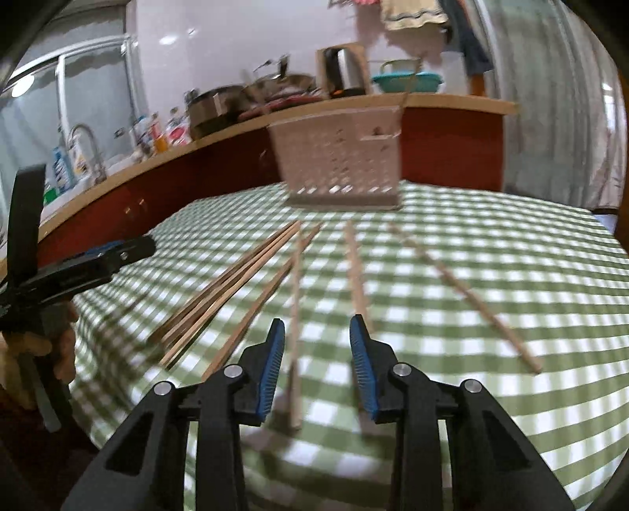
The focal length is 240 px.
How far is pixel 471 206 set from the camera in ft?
0.974

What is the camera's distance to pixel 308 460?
0.097m

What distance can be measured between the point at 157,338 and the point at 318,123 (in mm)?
317

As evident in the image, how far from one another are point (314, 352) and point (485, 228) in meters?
0.254

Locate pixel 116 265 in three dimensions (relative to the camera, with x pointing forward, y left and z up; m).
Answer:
(0.138, 0.152, 0.000)

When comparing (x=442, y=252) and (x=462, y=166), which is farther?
(x=462, y=166)

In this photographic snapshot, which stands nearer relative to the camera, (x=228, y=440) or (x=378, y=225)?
(x=228, y=440)

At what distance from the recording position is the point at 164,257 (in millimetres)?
340

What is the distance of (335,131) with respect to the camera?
0.280 metres

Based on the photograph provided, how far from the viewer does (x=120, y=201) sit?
590 mm

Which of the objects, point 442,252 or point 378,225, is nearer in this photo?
point 442,252

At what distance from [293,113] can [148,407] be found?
0.768 meters

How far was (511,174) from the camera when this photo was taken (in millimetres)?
1015

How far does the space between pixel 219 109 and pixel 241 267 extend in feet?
3.245

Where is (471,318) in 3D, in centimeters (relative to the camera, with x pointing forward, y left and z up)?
(15.1, -11.7, -4.0)

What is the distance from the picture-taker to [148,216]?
0.700m

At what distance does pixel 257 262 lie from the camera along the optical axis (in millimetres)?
262
